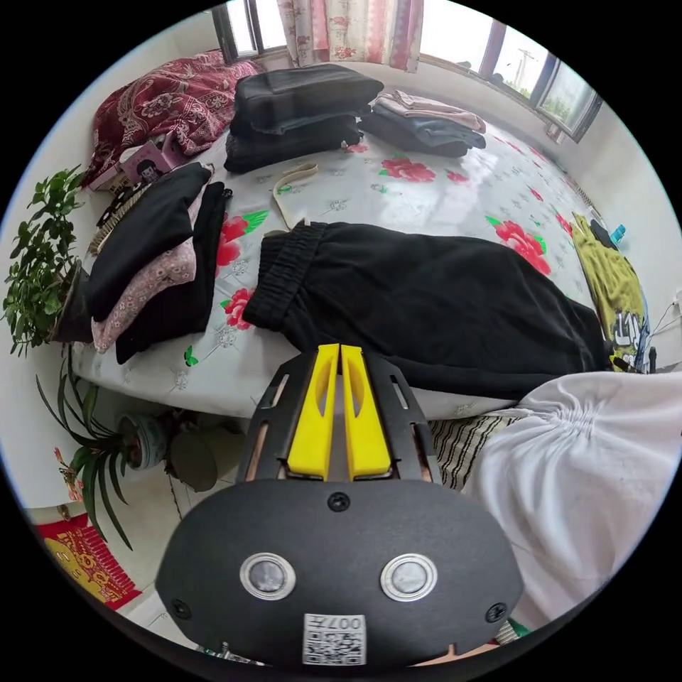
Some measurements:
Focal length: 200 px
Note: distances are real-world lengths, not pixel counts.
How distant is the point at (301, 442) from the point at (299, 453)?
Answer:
Approx. 0.005 meters
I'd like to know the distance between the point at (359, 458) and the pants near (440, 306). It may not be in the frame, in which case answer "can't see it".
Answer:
Approx. 0.280 meters
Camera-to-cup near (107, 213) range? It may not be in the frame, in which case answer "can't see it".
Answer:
can't see it
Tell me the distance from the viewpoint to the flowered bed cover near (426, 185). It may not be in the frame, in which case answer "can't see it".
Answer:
Approx. 0.378 meters
